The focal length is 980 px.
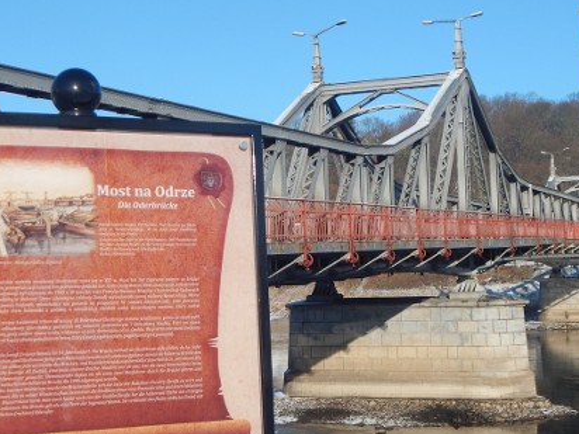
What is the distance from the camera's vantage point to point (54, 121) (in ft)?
13.5

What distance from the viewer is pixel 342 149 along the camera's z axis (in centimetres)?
2609

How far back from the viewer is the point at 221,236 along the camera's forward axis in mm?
4302

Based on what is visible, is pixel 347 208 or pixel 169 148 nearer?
pixel 169 148

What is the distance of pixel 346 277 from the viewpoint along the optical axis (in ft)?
86.3

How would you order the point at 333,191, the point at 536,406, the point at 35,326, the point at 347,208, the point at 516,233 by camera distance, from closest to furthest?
the point at 35,326 → the point at 347,208 → the point at 536,406 → the point at 516,233 → the point at 333,191

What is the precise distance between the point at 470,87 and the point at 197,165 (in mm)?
41944

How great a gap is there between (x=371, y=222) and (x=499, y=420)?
7.72 m

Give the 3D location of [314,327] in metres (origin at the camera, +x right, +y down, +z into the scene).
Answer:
(0.83, 3.73, 32.82)

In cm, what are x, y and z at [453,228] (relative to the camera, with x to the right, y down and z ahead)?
(503, 34, 2993)

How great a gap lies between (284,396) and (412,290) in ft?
140

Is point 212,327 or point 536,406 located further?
point 536,406

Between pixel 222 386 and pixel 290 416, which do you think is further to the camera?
pixel 290 416

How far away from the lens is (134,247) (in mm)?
4123

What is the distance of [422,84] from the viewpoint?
44242 millimetres

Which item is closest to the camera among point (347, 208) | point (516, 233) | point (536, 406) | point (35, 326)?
point (35, 326)

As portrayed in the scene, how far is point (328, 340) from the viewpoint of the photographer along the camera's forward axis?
1285 inches

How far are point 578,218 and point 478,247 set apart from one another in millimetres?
44467

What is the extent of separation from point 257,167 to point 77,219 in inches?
33.2

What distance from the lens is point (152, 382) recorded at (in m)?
4.07

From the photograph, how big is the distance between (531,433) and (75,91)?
23250 millimetres

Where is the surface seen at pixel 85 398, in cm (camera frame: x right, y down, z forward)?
(-82, 73, 397)

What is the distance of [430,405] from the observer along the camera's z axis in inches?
1157
